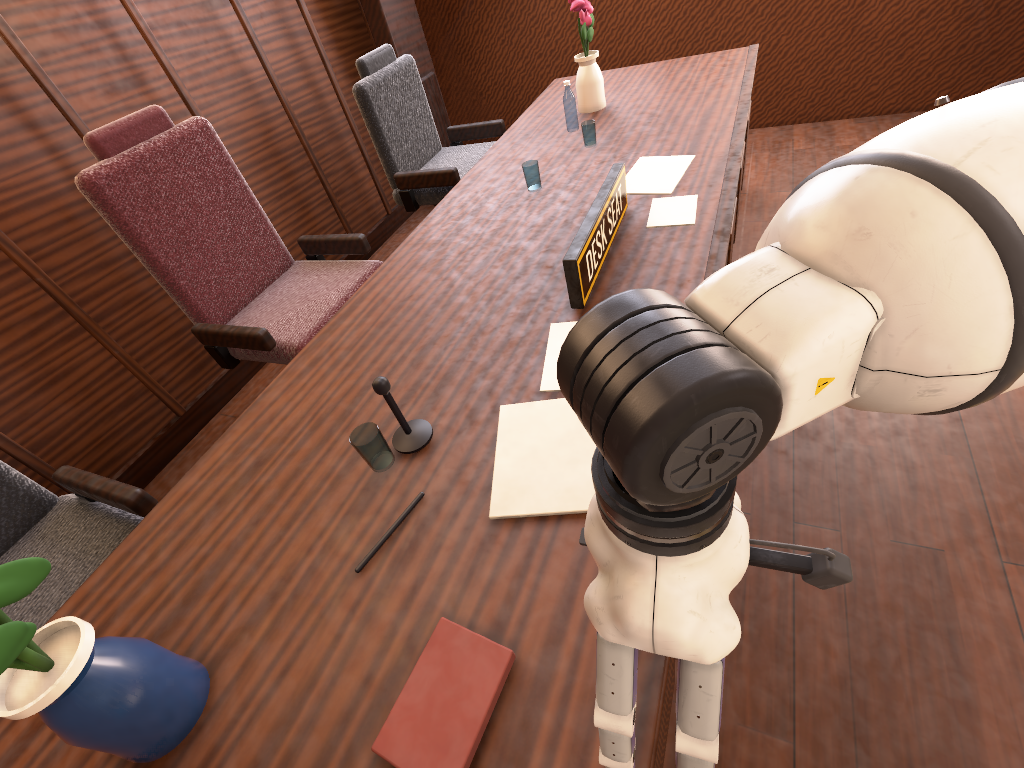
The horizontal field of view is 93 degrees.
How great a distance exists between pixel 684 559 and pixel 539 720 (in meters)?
0.562

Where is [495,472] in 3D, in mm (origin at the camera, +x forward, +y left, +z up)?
(1020, 35, -186)

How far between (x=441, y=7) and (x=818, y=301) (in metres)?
4.945

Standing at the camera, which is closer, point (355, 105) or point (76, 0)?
point (76, 0)

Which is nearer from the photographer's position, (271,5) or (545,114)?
(545,114)

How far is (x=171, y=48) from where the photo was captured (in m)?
2.505

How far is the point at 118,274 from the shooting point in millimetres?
2391

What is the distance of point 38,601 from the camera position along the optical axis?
1358mm

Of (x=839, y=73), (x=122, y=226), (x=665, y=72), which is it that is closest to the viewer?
(x=122, y=226)

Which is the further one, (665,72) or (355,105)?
(355,105)

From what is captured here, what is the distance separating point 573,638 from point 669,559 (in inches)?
22.02

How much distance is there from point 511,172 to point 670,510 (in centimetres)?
222.8

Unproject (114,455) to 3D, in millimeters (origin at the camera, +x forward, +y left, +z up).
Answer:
(2454, 2014, -362)

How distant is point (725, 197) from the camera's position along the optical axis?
1.614m

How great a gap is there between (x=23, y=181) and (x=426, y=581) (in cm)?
254.1

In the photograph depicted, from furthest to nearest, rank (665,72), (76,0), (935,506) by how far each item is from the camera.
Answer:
(665,72) > (76,0) > (935,506)

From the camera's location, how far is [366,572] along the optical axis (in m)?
0.934

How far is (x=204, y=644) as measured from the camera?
90.6cm

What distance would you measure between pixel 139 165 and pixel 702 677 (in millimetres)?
2481

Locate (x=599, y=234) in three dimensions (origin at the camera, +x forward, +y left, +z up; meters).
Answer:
(1.431, -0.259, 0.442)

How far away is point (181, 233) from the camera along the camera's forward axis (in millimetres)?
2072

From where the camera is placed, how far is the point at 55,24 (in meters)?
2.089

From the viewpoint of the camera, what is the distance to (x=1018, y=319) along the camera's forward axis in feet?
0.631
